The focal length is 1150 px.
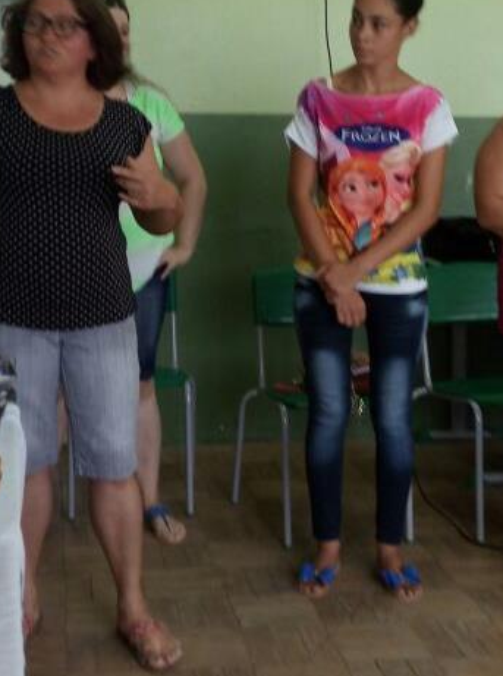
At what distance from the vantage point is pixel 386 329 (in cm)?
279

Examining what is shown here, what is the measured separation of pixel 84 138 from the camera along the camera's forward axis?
203 cm

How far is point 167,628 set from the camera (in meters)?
2.73

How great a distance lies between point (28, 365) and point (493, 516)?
75.7 inches

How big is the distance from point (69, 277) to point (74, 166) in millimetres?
207

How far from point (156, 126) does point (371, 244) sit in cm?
66

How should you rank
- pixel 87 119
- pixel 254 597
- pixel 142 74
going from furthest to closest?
pixel 142 74 > pixel 254 597 > pixel 87 119

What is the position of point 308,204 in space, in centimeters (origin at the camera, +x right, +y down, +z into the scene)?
(14, -33, 282)

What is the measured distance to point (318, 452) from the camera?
2907 mm

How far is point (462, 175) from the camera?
14.0ft

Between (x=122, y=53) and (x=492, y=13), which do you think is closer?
(x=122, y=53)

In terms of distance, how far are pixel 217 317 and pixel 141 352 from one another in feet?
3.41

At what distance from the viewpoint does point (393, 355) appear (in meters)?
2.82

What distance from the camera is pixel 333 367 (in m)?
2.83

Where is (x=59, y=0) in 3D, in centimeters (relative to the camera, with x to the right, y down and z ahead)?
(-34, -60, 201)

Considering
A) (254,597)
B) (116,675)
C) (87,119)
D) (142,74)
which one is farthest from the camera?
(142,74)

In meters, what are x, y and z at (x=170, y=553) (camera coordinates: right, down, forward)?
(-0.22, 0.60, 3.21)

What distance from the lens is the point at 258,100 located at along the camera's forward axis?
4022 millimetres

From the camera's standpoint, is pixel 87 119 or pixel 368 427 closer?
pixel 87 119

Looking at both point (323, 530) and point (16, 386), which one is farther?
point (323, 530)

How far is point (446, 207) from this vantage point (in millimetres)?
4301

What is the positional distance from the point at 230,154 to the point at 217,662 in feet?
6.57

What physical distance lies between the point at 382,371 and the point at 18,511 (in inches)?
64.7
